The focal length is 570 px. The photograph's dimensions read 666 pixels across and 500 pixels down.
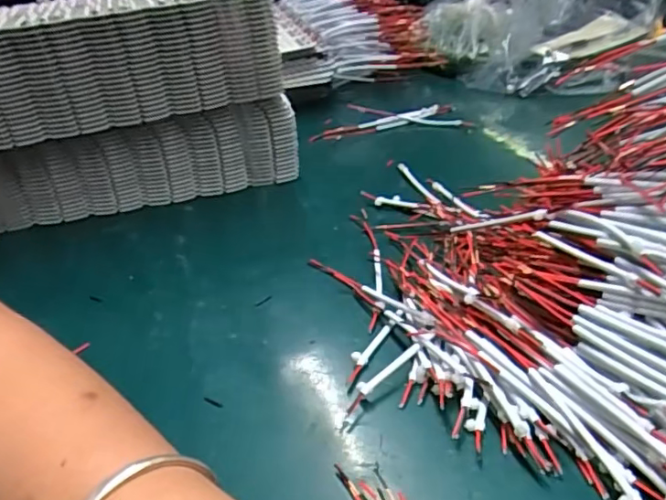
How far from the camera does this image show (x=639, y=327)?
0.268m

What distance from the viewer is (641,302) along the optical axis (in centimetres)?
27.5

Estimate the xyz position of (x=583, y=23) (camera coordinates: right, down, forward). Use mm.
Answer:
(348, -314, 800)

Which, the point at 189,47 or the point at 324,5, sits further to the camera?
the point at 324,5

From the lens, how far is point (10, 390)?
0.787 ft

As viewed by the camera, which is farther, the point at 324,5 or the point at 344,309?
the point at 324,5

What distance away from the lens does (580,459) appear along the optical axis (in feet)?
0.837

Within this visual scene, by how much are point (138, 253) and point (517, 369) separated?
1.063ft

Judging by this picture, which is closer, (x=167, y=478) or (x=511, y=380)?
(x=167, y=478)

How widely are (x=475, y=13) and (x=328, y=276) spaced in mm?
568

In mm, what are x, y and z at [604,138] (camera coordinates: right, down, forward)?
(186, -76, 389)

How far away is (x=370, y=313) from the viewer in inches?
14.63

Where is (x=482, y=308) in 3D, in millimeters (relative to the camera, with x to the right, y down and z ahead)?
(85, 33, 319)

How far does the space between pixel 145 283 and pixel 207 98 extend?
6.94 inches

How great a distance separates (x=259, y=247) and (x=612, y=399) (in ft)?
0.958

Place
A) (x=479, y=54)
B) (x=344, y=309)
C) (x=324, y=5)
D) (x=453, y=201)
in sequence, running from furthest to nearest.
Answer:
(x=324, y=5) > (x=479, y=54) > (x=453, y=201) > (x=344, y=309)

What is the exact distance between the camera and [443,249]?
0.421 m

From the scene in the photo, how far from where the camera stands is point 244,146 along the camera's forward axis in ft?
1.783

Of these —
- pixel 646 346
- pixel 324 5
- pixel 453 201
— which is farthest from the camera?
pixel 324 5

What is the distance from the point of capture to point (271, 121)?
53.4 centimetres

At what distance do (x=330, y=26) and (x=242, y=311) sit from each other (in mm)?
520

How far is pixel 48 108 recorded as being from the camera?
0.465 meters

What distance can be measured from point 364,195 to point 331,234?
0.060m
